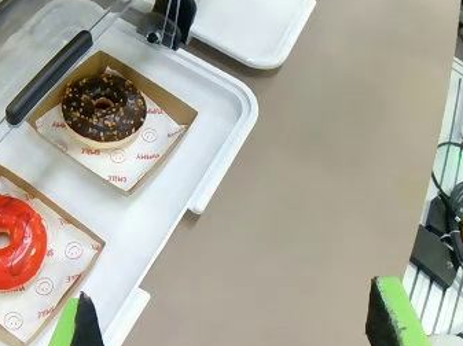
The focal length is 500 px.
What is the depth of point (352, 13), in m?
0.751
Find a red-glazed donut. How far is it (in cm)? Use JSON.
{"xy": [4, 268], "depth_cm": 42.0}
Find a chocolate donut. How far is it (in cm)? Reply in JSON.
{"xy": [102, 106], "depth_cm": 52.8}
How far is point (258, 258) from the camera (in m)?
0.516
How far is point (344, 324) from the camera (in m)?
0.497
